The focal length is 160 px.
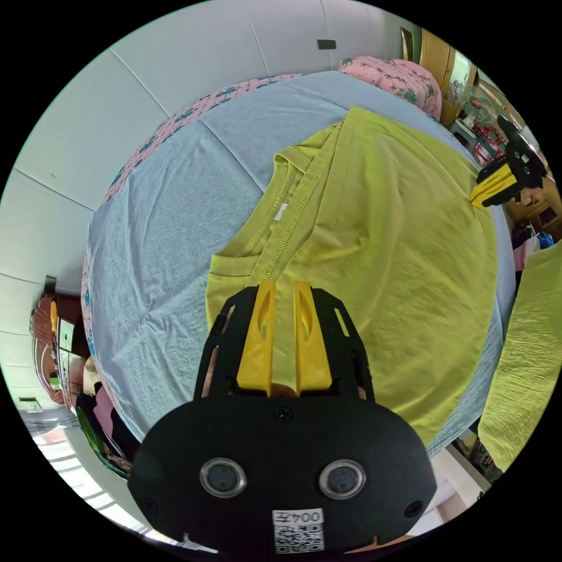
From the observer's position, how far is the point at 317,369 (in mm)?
66

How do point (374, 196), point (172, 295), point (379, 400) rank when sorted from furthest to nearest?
1. point (172, 295)
2. point (374, 196)
3. point (379, 400)

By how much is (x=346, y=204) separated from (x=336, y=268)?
0.126 meters

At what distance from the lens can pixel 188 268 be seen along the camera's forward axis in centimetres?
31.5

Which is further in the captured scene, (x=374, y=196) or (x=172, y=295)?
(x=172, y=295)

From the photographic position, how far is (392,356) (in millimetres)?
229

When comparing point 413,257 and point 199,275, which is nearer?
point 413,257

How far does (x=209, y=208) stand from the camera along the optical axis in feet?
1.069

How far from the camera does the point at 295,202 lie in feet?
0.944

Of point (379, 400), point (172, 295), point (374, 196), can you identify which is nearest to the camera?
point (379, 400)

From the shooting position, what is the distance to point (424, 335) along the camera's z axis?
221 millimetres

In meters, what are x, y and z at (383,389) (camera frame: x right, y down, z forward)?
(0.177, 0.182, 0.223)

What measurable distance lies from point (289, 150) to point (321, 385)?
430mm

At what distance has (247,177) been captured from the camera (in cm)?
31.9

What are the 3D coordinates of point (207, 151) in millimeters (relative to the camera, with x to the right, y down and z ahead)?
(-225, -400, 363)

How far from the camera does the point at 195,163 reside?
0.364m

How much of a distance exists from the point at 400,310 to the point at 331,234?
177mm

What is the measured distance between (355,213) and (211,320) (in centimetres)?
32.1

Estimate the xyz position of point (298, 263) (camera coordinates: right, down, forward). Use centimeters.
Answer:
(2.6, -3.7, 27.5)

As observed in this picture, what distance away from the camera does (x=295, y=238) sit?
0.281 metres

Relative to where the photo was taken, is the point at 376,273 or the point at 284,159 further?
the point at 284,159

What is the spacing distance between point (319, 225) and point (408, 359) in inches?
11.22

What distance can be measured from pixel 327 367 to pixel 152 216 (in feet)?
1.797
